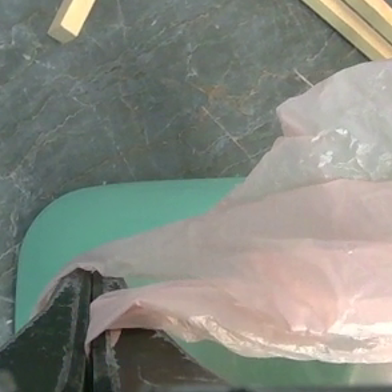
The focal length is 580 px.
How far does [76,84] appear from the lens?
13.89 inches

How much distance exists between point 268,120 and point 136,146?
113mm

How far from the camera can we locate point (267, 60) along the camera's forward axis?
17.24 inches

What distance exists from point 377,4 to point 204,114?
14.7 cm

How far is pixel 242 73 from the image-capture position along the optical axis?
425 mm

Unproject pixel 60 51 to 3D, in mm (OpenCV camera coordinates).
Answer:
(-84, -89, 346)

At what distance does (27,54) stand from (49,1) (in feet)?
0.117

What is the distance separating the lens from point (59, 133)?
0.348 metres

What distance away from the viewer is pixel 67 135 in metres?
0.351

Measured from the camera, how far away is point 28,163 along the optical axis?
1.108 ft

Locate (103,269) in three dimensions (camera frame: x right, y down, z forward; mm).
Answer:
(-22, 17, 132)

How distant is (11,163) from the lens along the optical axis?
332 mm

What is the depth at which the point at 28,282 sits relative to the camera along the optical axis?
32.1cm

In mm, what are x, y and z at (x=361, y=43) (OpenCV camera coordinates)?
(126, -119, 475)

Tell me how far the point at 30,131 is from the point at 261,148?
0.179 meters

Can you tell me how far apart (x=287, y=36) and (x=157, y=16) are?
112 mm

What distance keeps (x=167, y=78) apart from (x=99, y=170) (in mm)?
80

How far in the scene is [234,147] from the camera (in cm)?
42.5
